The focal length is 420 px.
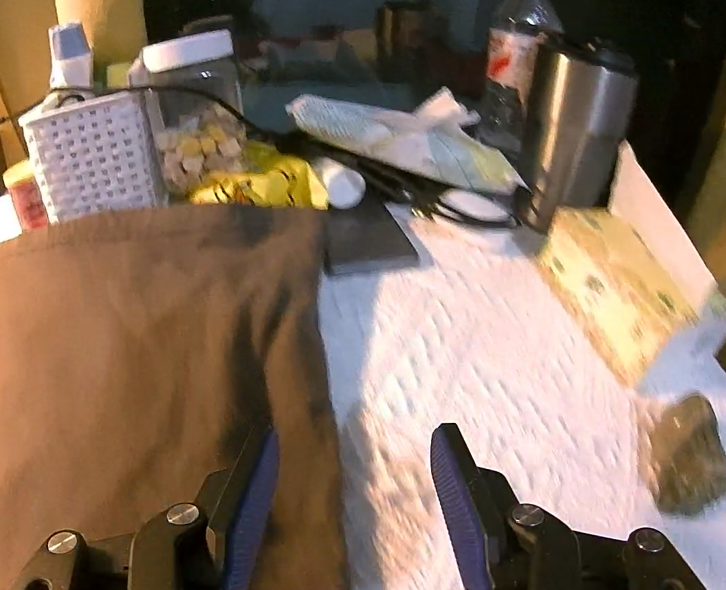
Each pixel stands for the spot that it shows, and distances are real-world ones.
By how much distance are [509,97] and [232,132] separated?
0.784 ft

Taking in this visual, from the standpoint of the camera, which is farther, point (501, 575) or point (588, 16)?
point (588, 16)

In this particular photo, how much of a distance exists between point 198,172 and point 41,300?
14.4cm

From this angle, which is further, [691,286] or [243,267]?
[243,267]

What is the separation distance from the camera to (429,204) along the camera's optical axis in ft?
1.058

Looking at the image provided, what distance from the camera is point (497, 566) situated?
0.063m

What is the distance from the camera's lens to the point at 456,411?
0.640 ft

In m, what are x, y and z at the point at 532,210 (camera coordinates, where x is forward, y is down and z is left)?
(0.329, -0.072, -0.141)

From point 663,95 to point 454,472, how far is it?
727 millimetres

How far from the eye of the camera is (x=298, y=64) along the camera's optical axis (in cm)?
55.0

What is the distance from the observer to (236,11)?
46.7 centimetres

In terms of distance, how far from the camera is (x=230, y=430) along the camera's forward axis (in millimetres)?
167

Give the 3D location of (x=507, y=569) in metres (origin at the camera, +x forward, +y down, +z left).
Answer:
(0.062, 0.049, -0.027)

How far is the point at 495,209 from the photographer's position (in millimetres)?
309

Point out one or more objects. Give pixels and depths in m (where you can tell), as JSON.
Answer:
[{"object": "water bottle", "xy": [524, 32]}, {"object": "small folded olive cloth", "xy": [689, 457], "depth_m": 0.144}, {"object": "white perforated basket", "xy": [92, 156], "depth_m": 0.245}, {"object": "steel tumbler", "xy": [578, 134], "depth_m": 0.275}, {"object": "yellow-green booklet", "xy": [619, 286], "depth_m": 0.212}]

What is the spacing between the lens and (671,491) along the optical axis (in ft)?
0.483

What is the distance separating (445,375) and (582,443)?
81 millimetres

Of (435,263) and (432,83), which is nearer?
(435,263)
